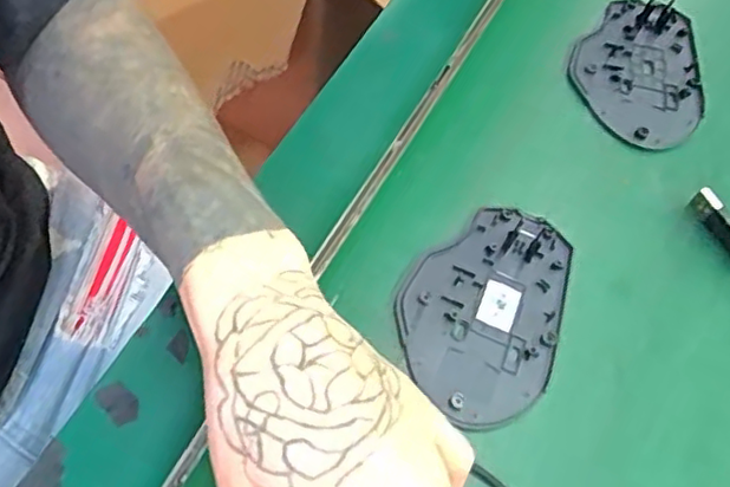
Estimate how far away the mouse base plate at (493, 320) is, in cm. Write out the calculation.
Edge pixels: (482, 208), (482, 432)
Physical span ≈ 10.6 cm
Span in the image = 432 − 208 = 224 px
Focal length ≈ 690 px
Depth = focal length × physical span ÷ span in the image = 690 × 10.6 ÷ 224 = 32.7 cm
